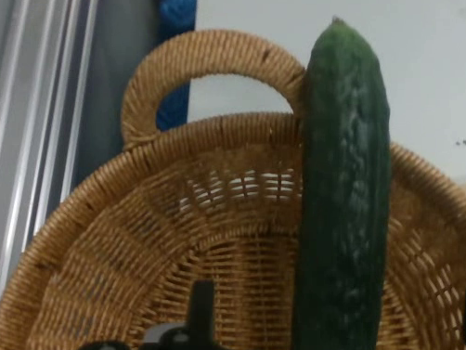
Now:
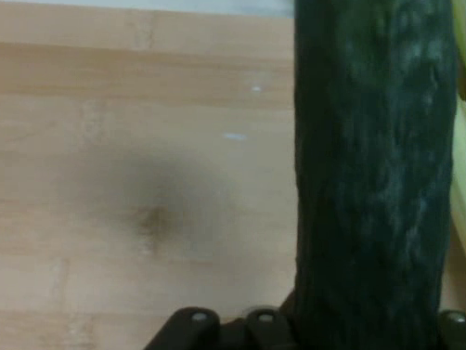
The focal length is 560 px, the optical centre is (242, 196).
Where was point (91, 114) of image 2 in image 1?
out of view
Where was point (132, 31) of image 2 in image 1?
out of view
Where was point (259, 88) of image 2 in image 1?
out of view
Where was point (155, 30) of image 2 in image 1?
out of view
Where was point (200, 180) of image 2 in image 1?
out of view
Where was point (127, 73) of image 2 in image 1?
out of view
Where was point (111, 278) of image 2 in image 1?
out of view
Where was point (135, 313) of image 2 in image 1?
out of view
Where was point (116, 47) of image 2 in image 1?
out of view
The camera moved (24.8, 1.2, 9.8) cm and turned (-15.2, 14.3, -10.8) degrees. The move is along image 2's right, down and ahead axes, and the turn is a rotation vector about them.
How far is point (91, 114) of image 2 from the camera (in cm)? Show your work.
Same point in image 1: out of view, so can't triangulate
Depth: about 25.9 cm
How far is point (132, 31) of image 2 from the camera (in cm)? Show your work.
Same point in image 1: out of view, so can't triangulate
Depth: about 26.4 cm
